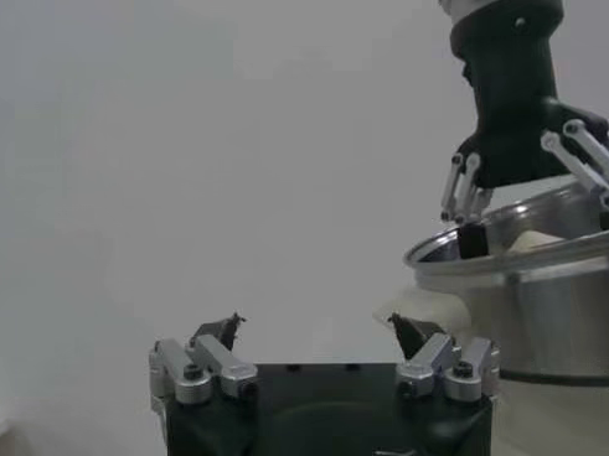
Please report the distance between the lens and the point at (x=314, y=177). 0.63 metres
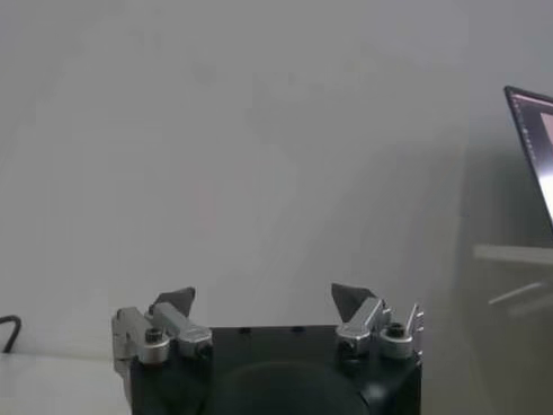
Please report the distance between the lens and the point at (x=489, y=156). 0.62 metres
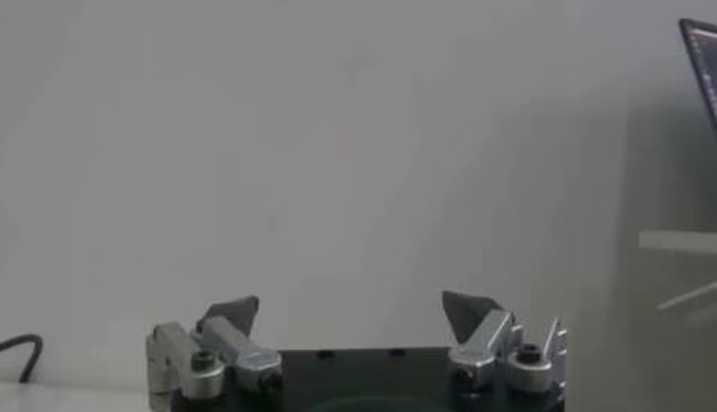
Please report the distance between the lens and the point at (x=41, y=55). 0.49 metres
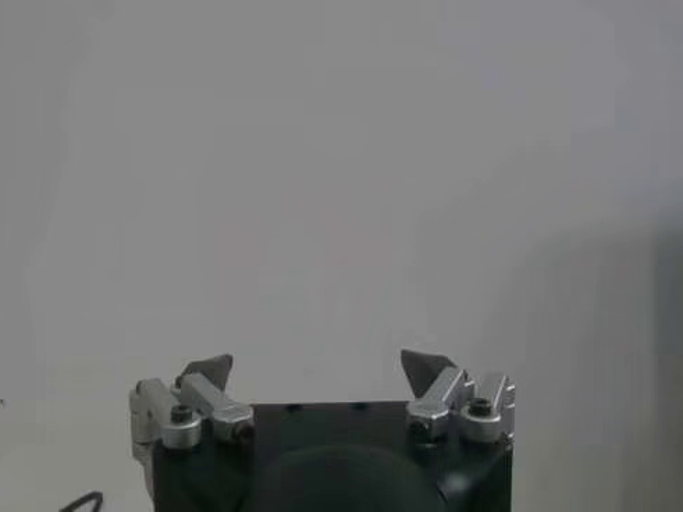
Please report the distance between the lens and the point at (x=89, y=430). 0.48 metres
